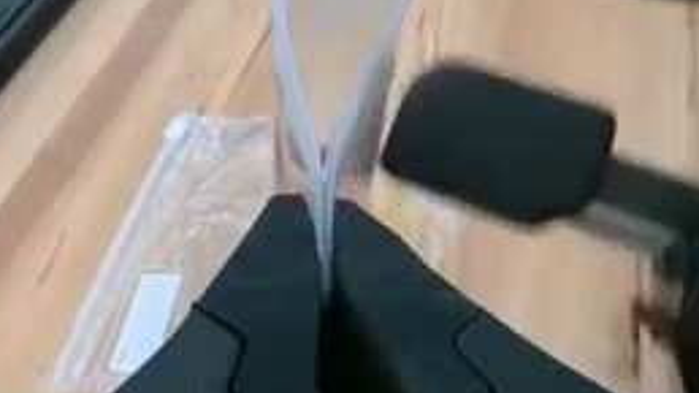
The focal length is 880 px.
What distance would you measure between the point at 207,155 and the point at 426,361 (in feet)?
1.214

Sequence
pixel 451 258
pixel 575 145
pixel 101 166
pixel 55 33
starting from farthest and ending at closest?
pixel 55 33 > pixel 101 166 > pixel 451 258 > pixel 575 145

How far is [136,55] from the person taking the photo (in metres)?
0.497

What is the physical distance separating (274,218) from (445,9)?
16.24 inches

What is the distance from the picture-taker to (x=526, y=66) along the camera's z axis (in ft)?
1.477

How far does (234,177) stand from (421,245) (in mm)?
98

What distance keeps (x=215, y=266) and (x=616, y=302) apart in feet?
0.521

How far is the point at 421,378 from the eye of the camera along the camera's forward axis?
0.222 feet

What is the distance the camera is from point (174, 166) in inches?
16.79

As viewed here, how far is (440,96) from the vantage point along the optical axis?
0.174 m

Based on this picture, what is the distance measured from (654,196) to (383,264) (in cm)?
10.4

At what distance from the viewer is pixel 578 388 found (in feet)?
0.217

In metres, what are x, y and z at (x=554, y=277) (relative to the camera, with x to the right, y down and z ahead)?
(0.078, 0.030, 0.360)

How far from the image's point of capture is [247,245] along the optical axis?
0.090m

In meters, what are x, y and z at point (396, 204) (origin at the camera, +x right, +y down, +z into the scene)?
(0.019, 0.003, 0.393)

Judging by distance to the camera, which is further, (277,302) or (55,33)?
(55,33)

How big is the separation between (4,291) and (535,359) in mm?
353

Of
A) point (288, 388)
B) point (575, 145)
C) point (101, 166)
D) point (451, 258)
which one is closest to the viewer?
point (288, 388)

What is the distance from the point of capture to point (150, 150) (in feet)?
1.432

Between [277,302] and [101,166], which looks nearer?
[277,302]

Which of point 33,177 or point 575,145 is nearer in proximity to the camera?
point 575,145

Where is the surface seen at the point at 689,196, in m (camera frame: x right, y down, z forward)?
(0.063, -0.001, 0.176)

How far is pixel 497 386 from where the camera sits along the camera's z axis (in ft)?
0.214
